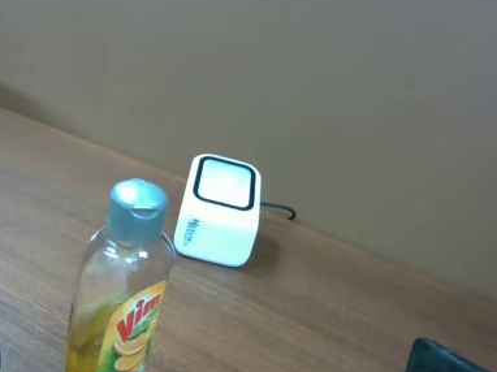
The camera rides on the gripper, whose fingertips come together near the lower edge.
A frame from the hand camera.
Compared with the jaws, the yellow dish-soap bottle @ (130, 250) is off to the left.
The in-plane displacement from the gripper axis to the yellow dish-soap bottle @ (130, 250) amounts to 4 cm to the left and 5 cm down.
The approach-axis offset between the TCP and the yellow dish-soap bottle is 12 cm.
